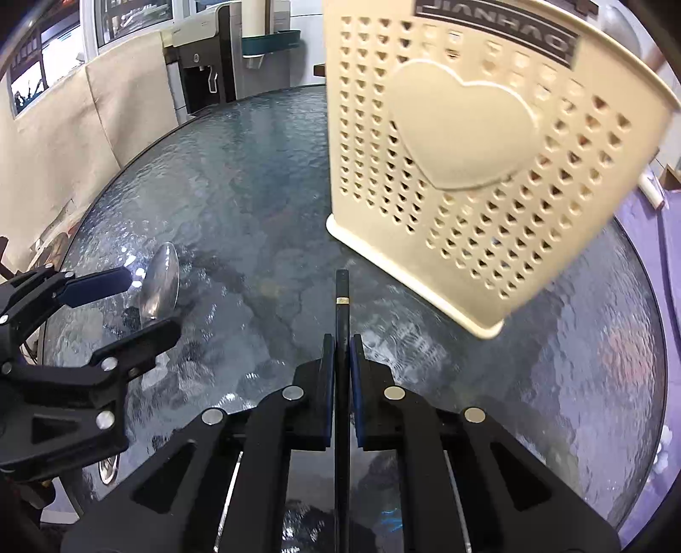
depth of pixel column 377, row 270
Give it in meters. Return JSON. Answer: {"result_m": 0.161}
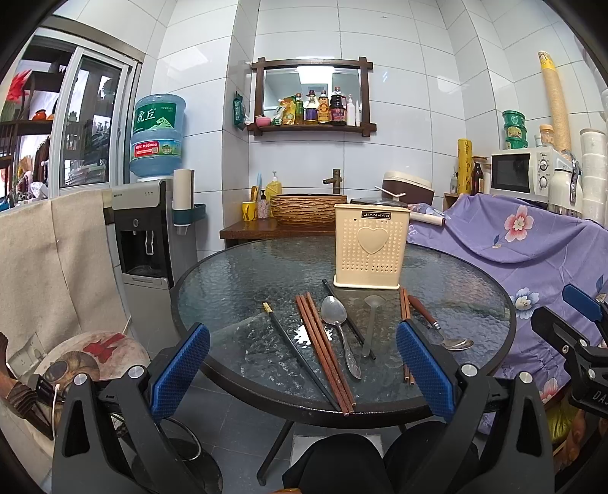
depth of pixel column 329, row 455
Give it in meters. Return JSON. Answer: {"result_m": 0.252}
